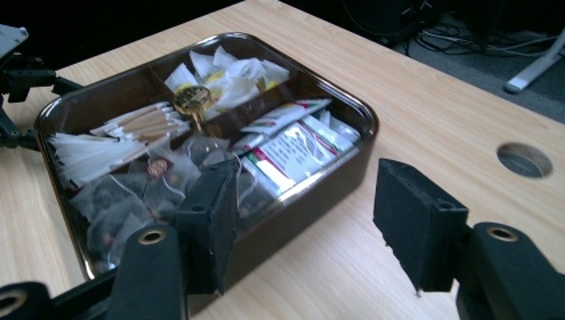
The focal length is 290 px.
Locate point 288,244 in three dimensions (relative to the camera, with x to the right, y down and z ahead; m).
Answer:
(0.006, 0.073, 0.250)

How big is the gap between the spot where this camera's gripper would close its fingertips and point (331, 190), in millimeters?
133

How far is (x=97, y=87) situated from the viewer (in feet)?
1.016

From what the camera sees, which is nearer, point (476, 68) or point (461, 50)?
point (476, 68)

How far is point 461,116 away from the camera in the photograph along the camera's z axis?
344 millimetres

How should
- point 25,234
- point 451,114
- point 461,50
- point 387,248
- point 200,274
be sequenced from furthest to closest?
point 461,50 > point 451,114 > point 25,234 > point 387,248 > point 200,274

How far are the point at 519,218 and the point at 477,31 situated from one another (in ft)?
5.395

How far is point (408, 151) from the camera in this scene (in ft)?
1.026

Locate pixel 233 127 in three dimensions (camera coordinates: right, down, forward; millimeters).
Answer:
(-50, -34, 303)

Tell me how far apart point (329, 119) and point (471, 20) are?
5.634 ft

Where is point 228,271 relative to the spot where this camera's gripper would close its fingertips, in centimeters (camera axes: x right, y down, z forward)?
(-4.7, 7.3, 9.5)

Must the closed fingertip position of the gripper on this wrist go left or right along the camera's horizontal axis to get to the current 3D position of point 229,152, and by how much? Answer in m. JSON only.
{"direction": "left", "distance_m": 0.053}

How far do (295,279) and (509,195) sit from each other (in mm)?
218

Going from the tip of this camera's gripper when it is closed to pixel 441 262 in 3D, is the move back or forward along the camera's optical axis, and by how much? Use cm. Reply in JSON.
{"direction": "back", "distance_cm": 4.1}

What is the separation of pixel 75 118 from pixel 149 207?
17.3 centimetres

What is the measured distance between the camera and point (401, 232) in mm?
82

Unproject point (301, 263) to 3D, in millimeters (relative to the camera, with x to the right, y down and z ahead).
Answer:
(16, 86, 239)

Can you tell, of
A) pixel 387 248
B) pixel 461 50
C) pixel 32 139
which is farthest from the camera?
pixel 461 50

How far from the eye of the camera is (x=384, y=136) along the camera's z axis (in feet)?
1.075

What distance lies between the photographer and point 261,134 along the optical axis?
266 mm

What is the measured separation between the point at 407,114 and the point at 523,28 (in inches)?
72.92

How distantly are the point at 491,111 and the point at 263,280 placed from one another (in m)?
0.332

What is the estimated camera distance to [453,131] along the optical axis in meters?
0.329

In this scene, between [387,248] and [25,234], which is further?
[25,234]

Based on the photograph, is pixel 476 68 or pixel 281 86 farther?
pixel 476 68

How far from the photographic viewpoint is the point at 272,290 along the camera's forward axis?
8.94 inches

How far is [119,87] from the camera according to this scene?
323 millimetres
